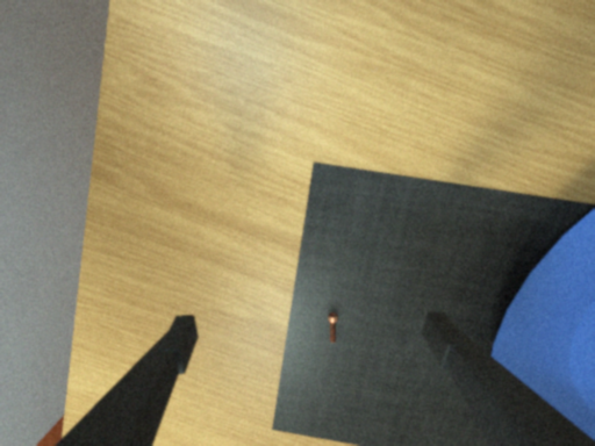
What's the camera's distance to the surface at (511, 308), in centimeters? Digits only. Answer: 14.7
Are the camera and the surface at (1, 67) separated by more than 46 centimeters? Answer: No
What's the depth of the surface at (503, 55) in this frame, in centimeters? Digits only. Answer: 13.1
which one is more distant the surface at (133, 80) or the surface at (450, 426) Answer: surface at (450, 426)
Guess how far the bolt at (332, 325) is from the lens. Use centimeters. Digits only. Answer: 17.7
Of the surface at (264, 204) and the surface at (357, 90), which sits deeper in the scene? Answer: surface at (264, 204)
